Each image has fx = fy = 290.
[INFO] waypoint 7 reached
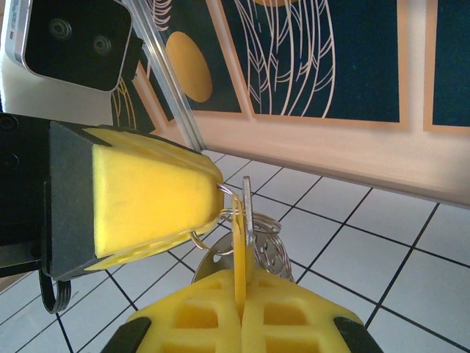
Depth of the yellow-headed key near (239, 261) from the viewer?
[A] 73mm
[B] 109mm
A
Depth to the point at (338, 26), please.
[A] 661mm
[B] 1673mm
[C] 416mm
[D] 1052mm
C
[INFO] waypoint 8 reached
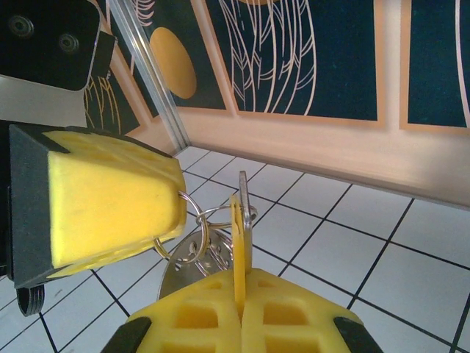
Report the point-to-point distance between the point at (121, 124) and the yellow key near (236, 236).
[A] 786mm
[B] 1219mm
A
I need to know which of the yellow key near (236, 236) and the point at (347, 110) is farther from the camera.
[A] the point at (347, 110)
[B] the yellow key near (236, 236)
A
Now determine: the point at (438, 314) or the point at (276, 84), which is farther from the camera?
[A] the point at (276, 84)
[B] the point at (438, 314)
A
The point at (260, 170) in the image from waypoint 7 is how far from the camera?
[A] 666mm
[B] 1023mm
A
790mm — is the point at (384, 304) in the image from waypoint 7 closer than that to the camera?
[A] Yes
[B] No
A
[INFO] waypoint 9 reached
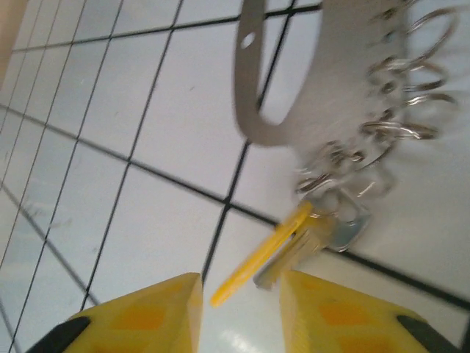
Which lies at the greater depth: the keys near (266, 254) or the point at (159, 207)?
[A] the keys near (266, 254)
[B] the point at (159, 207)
B
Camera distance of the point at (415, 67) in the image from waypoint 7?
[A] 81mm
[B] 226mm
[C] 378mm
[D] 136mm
C
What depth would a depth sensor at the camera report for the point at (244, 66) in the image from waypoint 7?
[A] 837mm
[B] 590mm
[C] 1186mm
B
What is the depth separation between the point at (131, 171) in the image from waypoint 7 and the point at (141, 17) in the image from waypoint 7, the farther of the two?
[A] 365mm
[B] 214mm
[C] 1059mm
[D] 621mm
D
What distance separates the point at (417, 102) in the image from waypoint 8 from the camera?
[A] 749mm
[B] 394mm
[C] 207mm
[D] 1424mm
B
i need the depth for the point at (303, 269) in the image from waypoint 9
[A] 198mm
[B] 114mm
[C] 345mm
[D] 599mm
B
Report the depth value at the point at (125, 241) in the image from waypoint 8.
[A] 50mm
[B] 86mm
B
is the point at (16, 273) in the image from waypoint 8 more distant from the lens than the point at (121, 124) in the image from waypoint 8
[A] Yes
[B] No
B
